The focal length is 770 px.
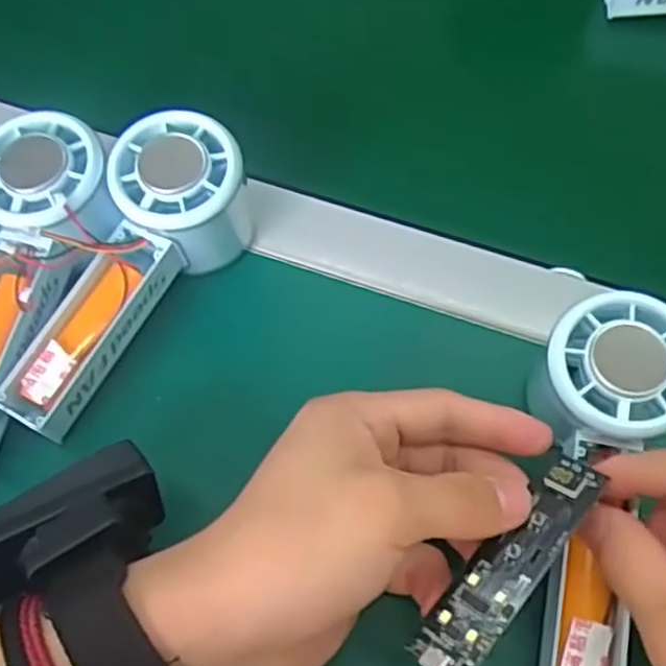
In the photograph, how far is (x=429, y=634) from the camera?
0.828ft

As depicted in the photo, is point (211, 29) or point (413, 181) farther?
point (413, 181)

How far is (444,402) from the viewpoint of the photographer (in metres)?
0.288

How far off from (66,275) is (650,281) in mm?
1065

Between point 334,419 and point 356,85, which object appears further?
point 356,85

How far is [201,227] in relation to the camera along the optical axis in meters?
0.343

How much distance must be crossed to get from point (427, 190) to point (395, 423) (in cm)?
74.1

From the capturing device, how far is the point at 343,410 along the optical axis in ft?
0.901

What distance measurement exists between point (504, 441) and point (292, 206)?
18.3 centimetres

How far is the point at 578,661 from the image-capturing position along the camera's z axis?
272 millimetres

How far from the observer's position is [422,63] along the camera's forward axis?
961mm

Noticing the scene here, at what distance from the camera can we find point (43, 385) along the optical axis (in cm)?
31.7

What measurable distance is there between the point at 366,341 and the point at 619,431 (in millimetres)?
222

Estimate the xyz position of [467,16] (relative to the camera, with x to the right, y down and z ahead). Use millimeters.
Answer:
(171, -404, 978)

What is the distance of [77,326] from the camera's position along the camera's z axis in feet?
1.088

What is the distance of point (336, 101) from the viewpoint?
90.9 cm

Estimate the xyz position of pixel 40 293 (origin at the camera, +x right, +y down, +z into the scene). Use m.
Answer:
(-0.129, -0.017, 0.338)

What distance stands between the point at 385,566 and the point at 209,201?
173 millimetres

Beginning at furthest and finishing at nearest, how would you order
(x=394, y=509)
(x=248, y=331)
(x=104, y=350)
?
(x=248, y=331), (x=104, y=350), (x=394, y=509)

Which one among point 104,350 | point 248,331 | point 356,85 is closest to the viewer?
point 104,350

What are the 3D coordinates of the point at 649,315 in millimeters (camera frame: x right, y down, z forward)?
(123, -7, 297)

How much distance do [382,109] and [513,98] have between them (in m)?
0.191
